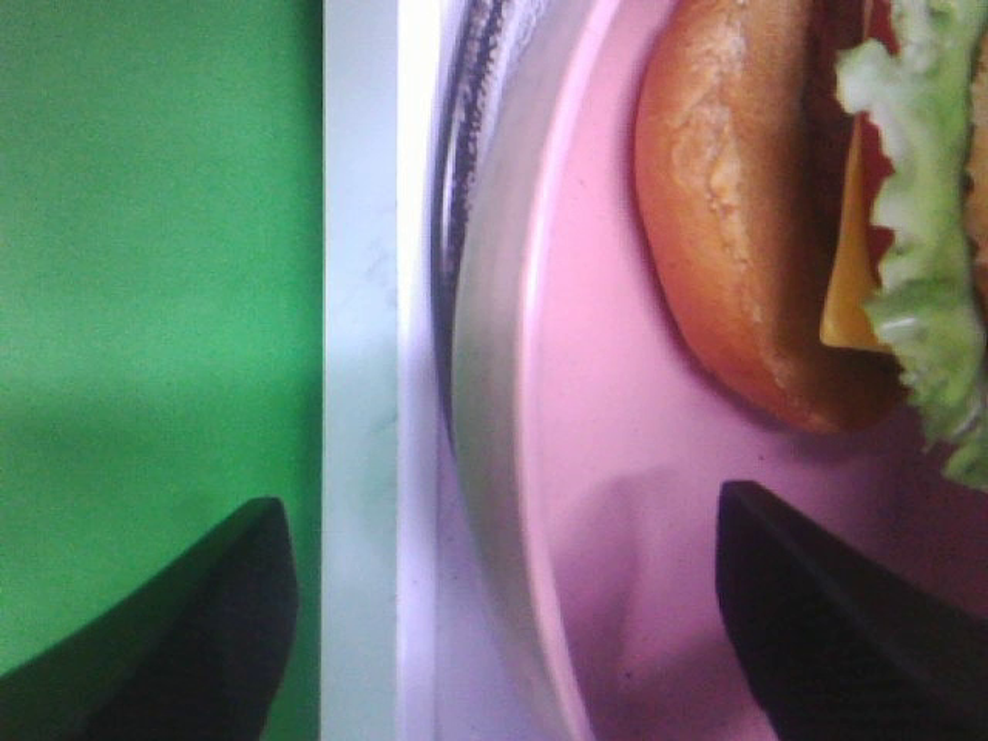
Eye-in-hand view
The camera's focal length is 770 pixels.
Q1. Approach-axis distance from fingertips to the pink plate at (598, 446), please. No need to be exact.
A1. roughly 3cm

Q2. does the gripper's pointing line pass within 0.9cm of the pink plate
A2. no

